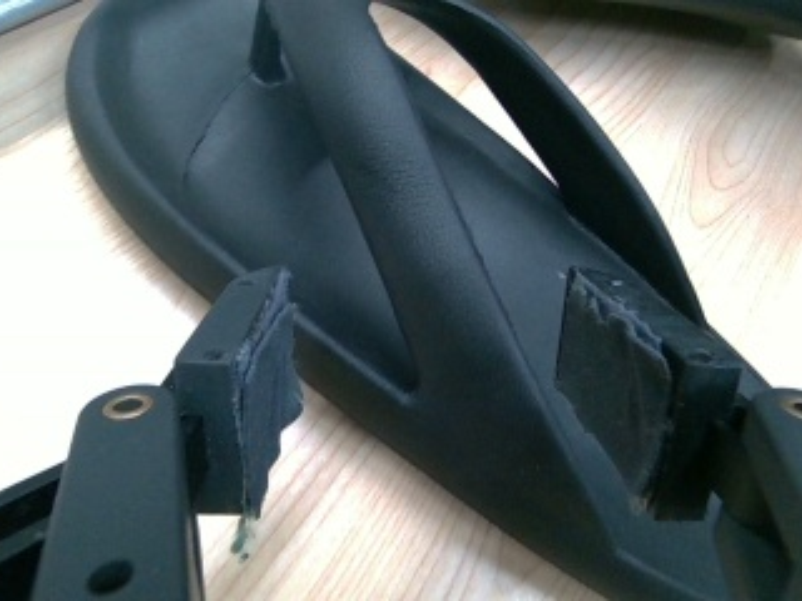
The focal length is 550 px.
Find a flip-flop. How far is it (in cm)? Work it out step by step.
Pixel: (281, 154)
Edge pixels: (330, 399), (578, 100)
Size in pixels = √((578 - 330)² + (399 - 100)²) = 388 px
True size ≈ 11.4 cm
Depth = focal length × true size / size in pixels = 550 × 11.4 / 388 = 16.2 cm
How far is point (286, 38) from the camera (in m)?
0.140
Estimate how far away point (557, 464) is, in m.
0.130
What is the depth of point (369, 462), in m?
0.154
